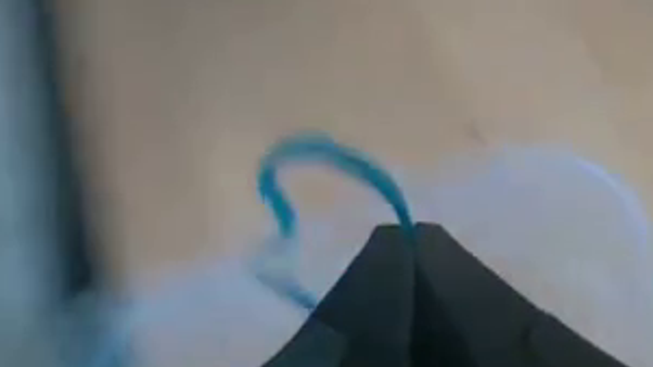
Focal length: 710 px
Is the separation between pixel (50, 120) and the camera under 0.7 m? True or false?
true
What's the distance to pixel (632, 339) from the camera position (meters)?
0.206 m
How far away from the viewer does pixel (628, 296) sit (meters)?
0.210 m
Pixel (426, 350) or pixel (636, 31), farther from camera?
pixel (636, 31)
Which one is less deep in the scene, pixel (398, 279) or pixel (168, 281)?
pixel (398, 279)
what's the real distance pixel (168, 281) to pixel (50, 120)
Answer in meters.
0.092 m
